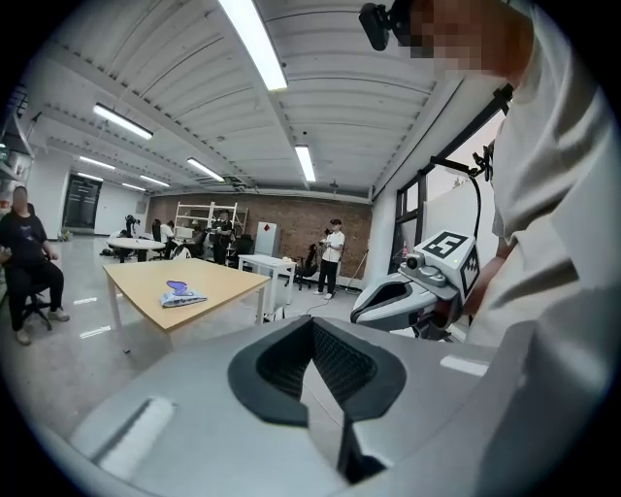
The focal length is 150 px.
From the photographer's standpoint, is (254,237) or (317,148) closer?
(317,148)

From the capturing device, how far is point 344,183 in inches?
151.12

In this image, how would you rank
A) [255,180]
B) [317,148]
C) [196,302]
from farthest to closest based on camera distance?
[255,180] > [317,148] > [196,302]

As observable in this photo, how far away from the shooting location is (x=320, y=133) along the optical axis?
2.057 metres

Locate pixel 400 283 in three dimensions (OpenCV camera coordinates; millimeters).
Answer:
(130, 54, 189)

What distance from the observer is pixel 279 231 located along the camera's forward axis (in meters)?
4.323

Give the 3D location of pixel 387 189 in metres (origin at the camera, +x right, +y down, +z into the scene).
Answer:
(1.788, -1.316, 3.017)

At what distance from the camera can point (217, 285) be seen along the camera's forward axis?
897 millimetres

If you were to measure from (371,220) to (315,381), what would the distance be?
410.1cm

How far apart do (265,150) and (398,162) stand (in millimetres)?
2638

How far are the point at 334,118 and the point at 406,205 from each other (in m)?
2.280

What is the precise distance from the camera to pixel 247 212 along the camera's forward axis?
15.698ft

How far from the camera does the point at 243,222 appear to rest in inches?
187.33

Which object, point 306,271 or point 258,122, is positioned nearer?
point 258,122

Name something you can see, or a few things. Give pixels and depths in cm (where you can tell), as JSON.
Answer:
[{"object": "table", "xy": [146, 281]}, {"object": "wet-wipe pack", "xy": [182, 295], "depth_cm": 55.1}]

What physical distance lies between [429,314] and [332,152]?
10.154ft

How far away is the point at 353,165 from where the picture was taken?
9.393ft

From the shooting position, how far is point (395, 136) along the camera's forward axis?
1.752 m
